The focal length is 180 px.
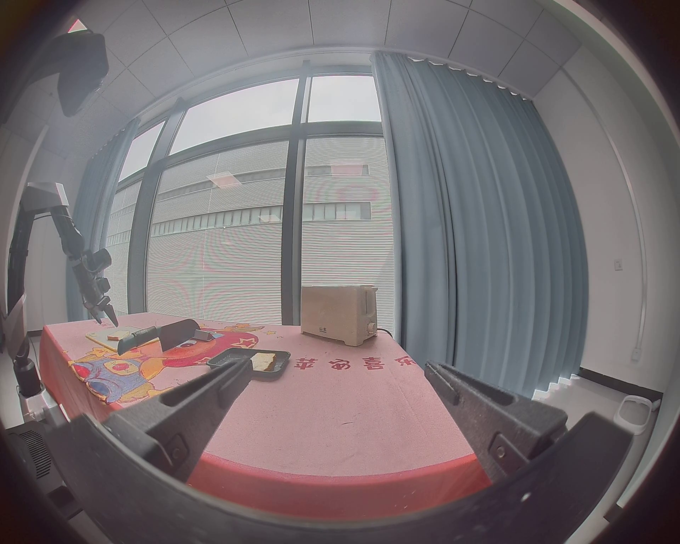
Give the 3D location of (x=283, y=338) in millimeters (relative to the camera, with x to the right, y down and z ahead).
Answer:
(-177, 202, 530)

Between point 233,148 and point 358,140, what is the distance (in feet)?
3.08

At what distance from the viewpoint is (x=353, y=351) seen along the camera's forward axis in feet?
1.41

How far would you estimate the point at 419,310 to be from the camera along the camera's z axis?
787mm

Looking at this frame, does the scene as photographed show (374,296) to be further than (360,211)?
No

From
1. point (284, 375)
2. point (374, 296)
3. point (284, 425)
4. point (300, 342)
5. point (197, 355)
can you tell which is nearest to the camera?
point (284, 425)

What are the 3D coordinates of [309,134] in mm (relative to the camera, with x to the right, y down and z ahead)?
(-229, -961, 1099)

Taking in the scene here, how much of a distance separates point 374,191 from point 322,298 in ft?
2.65

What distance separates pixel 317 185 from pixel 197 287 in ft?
3.47

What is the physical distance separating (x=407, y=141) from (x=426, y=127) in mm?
236

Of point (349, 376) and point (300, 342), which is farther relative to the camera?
point (300, 342)

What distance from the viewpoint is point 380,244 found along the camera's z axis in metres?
1.04

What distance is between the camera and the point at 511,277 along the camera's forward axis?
839 millimetres

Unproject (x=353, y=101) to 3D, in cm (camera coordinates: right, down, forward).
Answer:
(9.4, -131.7, 111.2)

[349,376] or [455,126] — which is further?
[455,126]

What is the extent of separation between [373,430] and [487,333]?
3.313 feet

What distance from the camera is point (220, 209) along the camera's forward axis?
1.09 m

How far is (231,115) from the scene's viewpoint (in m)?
1.15

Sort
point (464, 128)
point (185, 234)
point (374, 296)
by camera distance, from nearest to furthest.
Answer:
point (374, 296), point (464, 128), point (185, 234)

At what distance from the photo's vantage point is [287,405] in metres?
0.22

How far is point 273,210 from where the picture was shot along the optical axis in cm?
107.0

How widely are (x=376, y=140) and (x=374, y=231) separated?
65.5cm

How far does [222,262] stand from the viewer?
1.07 metres
